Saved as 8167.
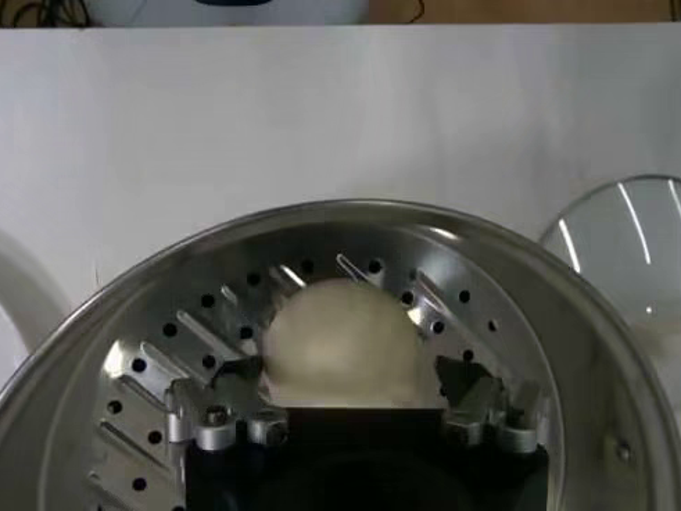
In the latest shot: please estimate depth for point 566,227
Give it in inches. 16.9 in
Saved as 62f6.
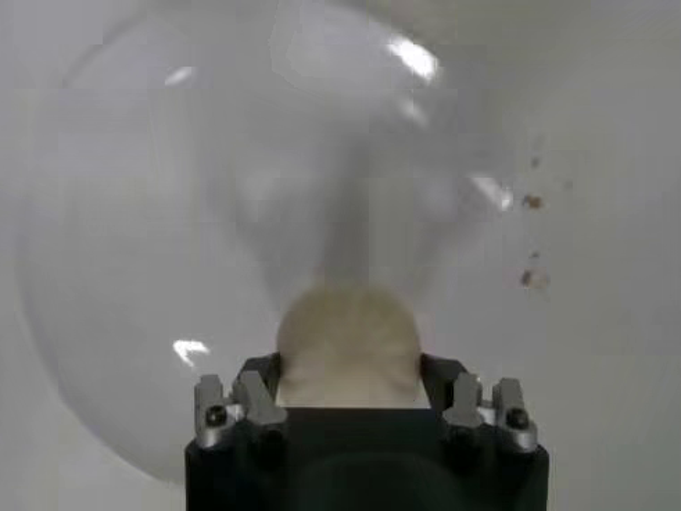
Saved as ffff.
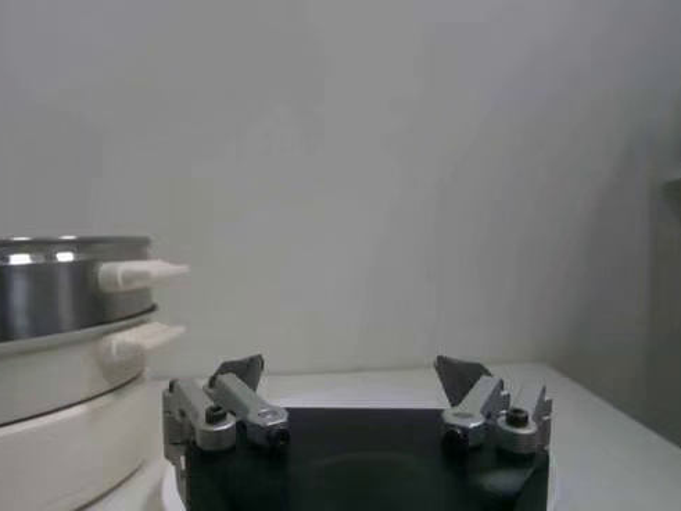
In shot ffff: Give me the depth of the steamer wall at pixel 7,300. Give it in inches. 12.6 in
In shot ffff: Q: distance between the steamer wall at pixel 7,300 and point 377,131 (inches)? 21.5 in
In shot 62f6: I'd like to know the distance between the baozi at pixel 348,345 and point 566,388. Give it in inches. 9.6 in
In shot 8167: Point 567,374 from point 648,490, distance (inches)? 2.4 in
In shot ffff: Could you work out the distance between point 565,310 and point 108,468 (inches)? 26.5 in
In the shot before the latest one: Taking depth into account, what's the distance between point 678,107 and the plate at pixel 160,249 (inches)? 16.7 in
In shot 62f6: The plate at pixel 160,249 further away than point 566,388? no
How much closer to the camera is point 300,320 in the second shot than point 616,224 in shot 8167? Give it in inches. 8.4 in
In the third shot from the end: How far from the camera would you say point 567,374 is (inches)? 9.5 in
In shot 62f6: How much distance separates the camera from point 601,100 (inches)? 14.5 in
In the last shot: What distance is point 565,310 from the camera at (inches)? 29.1 in
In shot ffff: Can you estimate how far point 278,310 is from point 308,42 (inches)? 16.7 in
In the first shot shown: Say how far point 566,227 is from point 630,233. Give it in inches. 2.8 in
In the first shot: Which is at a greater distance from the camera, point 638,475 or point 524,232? point 524,232
